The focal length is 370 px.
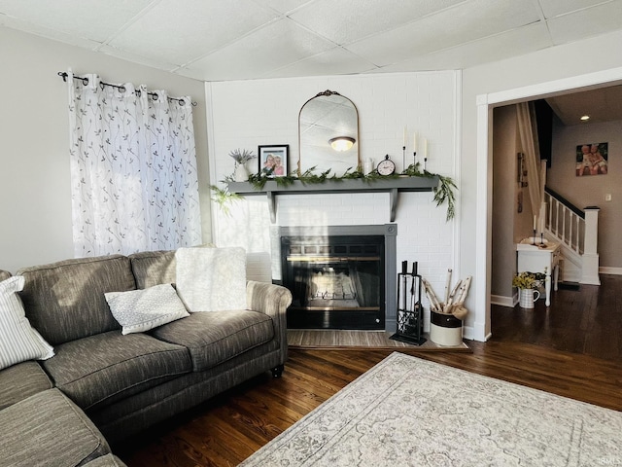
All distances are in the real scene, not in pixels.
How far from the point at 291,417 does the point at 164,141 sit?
2.35 metres

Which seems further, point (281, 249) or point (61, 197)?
point (281, 249)

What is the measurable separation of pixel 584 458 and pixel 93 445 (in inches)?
80.9

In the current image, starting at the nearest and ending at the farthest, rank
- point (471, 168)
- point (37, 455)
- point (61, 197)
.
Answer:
point (37, 455) → point (61, 197) → point (471, 168)

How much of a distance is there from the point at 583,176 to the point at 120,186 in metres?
6.87

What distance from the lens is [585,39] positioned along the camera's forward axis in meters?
2.57

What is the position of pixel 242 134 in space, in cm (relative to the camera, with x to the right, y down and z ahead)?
(-64, -92, 340)

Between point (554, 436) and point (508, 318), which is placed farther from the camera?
point (508, 318)

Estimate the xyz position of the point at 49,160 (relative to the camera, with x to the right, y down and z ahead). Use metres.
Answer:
(-1.79, -0.50, 2.50)

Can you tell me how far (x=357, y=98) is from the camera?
3.29m

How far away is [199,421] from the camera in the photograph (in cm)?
209

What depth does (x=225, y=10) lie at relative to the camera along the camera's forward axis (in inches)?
83.7

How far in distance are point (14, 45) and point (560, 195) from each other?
739 centimetres

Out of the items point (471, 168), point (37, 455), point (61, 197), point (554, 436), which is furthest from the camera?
point (471, 168)

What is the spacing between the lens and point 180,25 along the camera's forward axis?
7.54 ft

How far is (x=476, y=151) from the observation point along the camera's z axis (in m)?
3.11

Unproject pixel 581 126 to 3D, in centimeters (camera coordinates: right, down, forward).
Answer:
(450, -177, 608)

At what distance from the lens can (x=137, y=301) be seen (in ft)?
7.56

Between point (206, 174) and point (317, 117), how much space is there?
3.84ft

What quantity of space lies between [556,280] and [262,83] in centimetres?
468

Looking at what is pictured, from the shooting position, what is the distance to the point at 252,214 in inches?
136

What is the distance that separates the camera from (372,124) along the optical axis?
3295 millimetres

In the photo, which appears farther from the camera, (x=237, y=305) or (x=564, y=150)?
(x=564, y=150)
